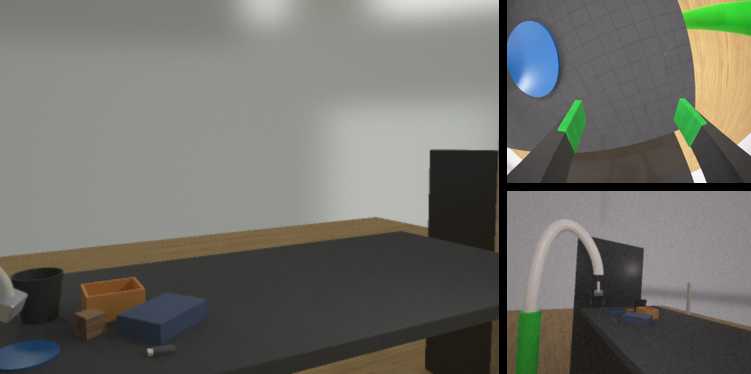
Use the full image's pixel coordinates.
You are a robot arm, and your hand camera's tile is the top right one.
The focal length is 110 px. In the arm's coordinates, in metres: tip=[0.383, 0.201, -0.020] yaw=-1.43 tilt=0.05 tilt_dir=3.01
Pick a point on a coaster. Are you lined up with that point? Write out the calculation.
Coaster: pixel (533, 59)
Going straight down, the gripper lands at: (628, 87)
Gap right in the image ~ -0.108 m
Gap up in the image ~ 0.037 m
Image right, in the arm's axes = (cos(yaw), sin(yaw)) = (cos(-1.43), sin(-1.43)) = (0.140, -0.990)
Image up, in the arm's axes = (-sin(yaw), cos(yaw)) = (0.990, 0.140)
Move = gap right * image right + gap up * image up = -0.108 * (0.140, -0.990) + 0.037 * (0.990, 0.140) = (0.022, 0.112) m
Goal = tip + move = (0.383, 0.201) + (0.022, 0.112) = (0.405, 0.313) m
Distance to move = sqrt(0.022**2 + 0.112**2) = 0.114 m
Lined up (within 0.02 m)? 0.114 >= 0.02, so no
